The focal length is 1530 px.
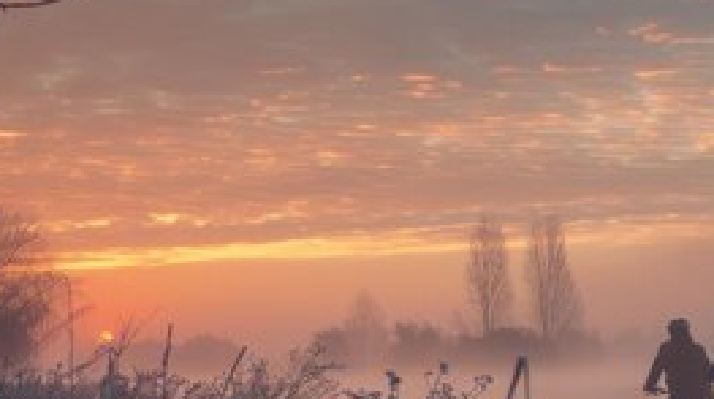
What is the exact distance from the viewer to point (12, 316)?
122 feet

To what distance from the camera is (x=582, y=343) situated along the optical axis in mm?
78371

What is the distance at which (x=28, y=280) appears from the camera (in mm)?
41418

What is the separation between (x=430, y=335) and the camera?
232 ft

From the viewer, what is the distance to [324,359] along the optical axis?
1351 centimetres

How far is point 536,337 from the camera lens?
224 ft

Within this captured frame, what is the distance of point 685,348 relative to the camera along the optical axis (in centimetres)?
1809
